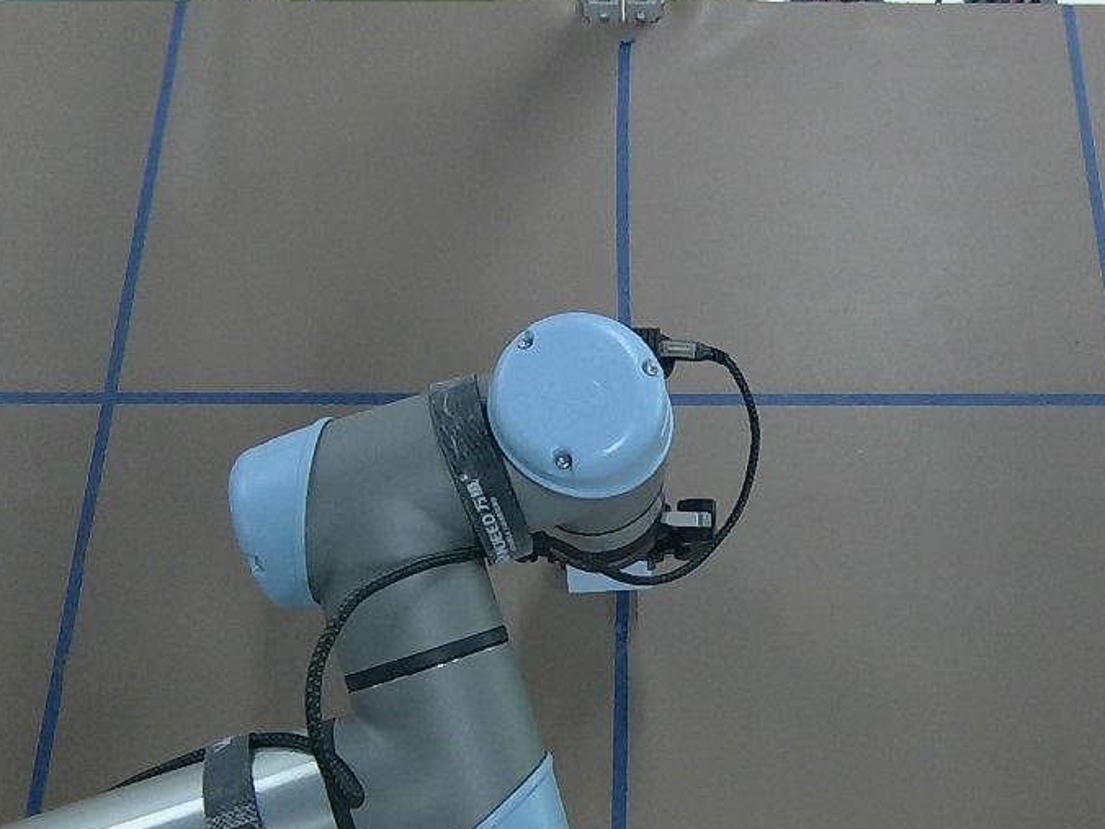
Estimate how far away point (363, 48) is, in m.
1.02
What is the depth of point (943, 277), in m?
0.94
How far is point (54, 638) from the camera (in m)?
0.82
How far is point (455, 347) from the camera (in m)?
0.92
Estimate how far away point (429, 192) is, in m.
0.97
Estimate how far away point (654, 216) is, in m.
0.96
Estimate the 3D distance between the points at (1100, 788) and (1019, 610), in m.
0.14
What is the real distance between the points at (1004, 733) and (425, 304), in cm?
55.7
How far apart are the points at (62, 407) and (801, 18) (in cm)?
71.4
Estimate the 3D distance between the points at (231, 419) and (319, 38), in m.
0.38
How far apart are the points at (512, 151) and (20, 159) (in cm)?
41.8
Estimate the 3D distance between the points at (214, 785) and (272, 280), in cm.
56.9
